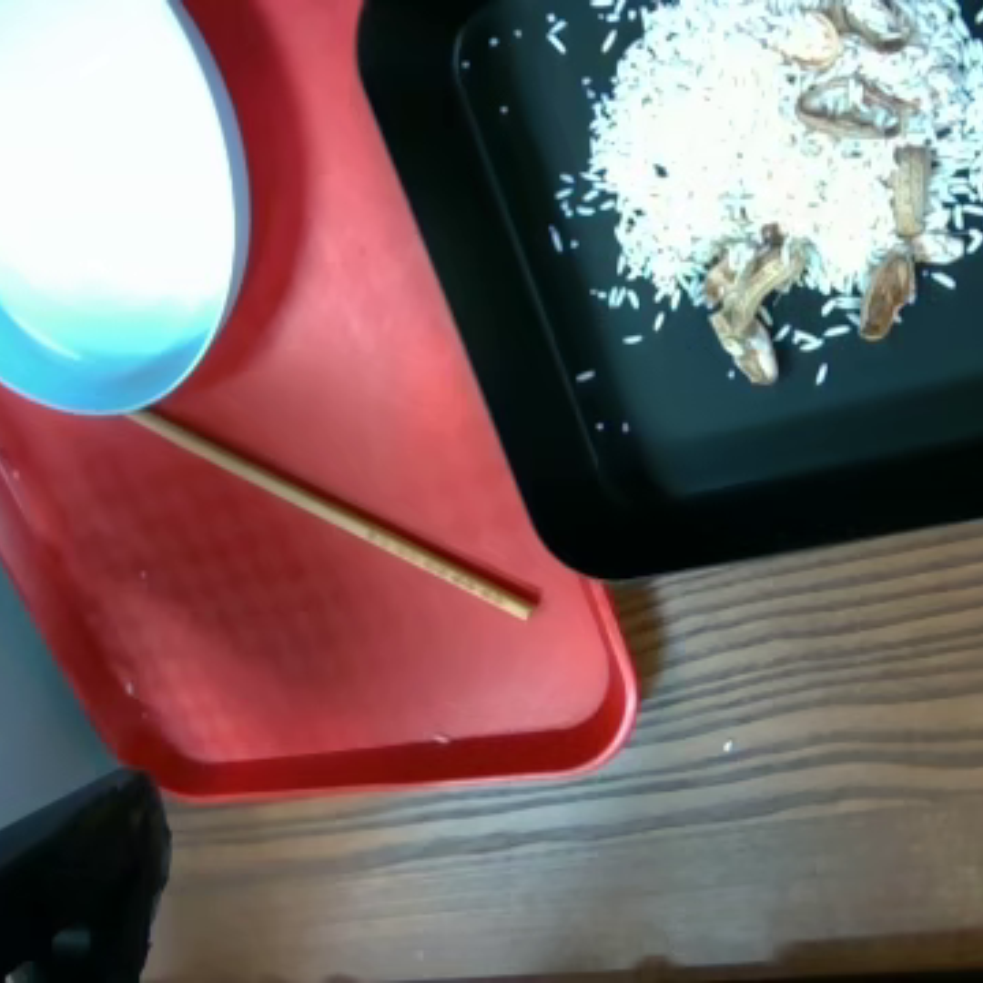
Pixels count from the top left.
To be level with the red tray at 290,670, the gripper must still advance 25.9 cm.
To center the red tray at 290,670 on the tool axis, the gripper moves 13.8 cm to the left and 17.0 cm down.
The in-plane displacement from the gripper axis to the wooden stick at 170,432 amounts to 17.5 cm to the left and 5.9 cm down.
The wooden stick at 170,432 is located 32.7 cm from the end effector's fingertips.
